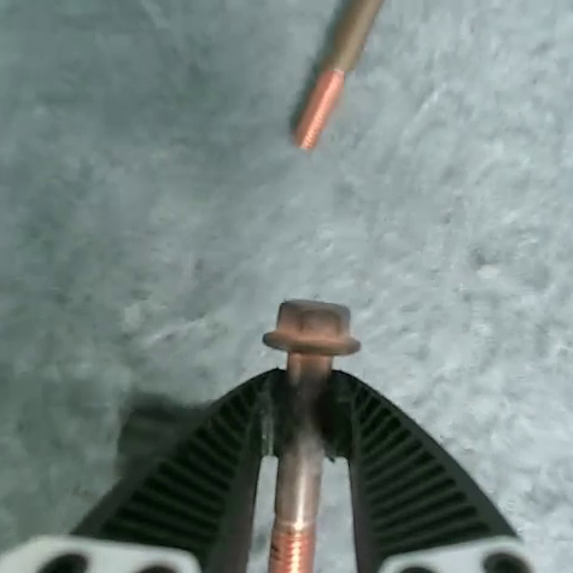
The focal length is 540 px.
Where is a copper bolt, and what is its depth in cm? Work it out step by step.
Position in the image: (303, 357)
Endpoints: (310, 300), (316, 544)
Apparent size = √((316 - 310)² + (544 - 300)²) = 244 px
Physical size ≈ 5.1 cm
Depth = focal length × physical size / apparent size = 540 × 5.1 / 244 = 11.3 cm
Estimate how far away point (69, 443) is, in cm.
20.2
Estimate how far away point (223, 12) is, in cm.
18.7
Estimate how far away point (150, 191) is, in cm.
19.2
